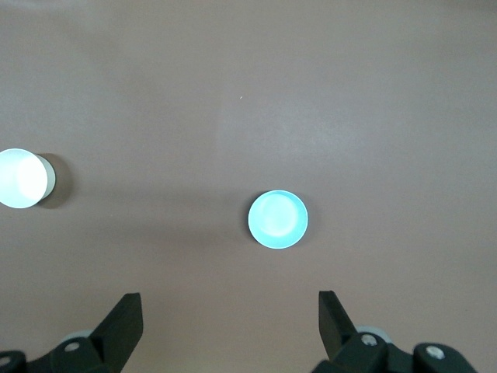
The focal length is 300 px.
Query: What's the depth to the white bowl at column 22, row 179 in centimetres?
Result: Close to 61.7 cm.
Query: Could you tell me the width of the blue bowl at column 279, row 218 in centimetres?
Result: It measures about 12.3 cm.
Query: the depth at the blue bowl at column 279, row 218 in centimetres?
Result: Approximately 63.2 cm.
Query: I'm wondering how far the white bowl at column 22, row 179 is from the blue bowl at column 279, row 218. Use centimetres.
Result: That's roughly 53.9 cm.
